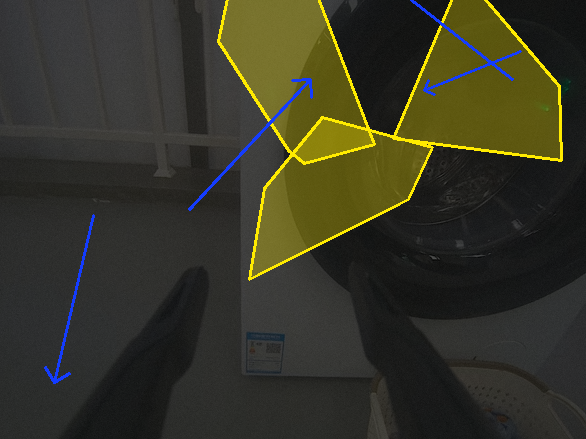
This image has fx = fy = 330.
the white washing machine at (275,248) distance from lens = 47.4 centimetres
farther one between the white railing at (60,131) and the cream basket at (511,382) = The white railing
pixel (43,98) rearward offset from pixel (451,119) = 74.3 centimetres
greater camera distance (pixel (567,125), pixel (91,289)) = Pixel (91,289)
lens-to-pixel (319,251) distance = 44.7 centimetres
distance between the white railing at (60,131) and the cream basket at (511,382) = 154.1 centimetres
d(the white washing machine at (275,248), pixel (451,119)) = 29.5 centimetres
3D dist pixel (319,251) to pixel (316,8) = 28.0 centimetres
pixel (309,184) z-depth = 40.9 centimetres
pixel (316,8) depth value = 35.3 centimetres
